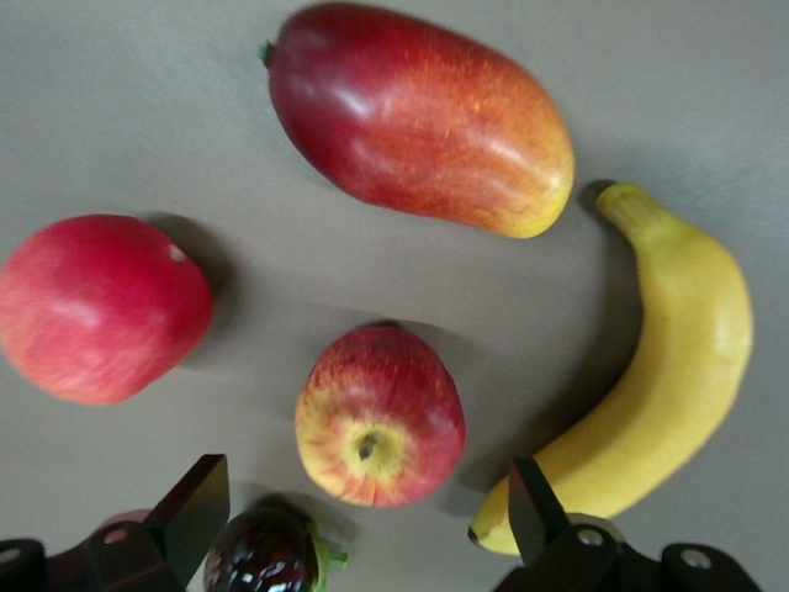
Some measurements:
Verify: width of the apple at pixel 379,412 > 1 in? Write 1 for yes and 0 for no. 1
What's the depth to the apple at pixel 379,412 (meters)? About 0.182 m from the camera.
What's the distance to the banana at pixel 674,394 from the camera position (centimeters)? Roughly 20.2 cm.
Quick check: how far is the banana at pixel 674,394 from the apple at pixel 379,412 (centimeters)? ~12.7 cm
